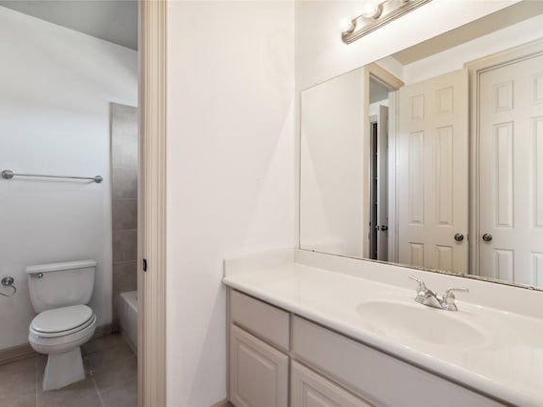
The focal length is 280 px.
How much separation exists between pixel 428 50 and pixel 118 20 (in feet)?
7.11

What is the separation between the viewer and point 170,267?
1224mm

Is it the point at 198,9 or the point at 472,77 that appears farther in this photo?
the point at 198,9

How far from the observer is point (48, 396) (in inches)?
63.1

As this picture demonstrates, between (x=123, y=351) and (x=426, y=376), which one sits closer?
(x=426, y=376)

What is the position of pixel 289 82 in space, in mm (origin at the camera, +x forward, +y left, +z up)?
(1698, -109, 736)

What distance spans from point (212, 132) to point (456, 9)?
1.12 meters

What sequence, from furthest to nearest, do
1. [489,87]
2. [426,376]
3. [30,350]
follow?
[30,350], [489,87], [426,376]

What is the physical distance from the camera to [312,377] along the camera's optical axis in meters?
0.96

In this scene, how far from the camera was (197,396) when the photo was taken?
1.31m

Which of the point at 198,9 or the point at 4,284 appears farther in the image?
the point at 4,284

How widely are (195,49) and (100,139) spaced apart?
1.45m

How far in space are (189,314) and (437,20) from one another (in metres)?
1.65

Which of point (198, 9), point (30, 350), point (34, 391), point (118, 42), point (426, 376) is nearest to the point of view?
point (426, 376)

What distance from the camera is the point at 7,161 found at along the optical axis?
1.93m

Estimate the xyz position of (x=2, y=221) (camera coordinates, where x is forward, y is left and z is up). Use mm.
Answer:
(1916, 1849, -125)

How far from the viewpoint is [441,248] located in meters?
1.15

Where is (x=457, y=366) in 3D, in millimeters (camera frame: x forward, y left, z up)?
(617, -410, -359)

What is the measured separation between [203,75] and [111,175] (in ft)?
4.86

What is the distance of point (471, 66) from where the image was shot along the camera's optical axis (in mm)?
1063

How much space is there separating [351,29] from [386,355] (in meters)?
1.43

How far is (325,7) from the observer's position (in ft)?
5.06

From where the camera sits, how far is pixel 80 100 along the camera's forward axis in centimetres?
221
